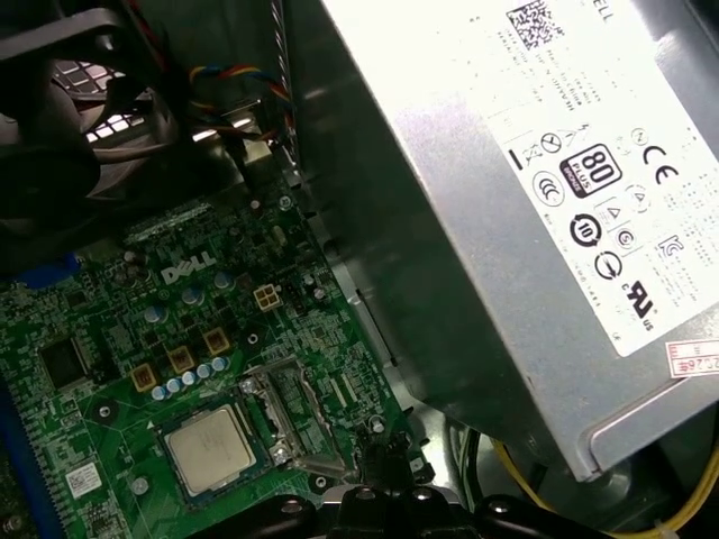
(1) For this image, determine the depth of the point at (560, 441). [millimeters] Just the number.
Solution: 82
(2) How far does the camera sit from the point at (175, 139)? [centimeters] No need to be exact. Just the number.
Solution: 15
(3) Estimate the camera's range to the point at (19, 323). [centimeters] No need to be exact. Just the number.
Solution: 21
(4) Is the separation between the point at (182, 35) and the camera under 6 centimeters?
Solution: no
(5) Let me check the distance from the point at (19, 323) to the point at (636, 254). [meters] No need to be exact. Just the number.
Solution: 0.25
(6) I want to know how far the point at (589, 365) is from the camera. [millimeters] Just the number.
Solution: 85
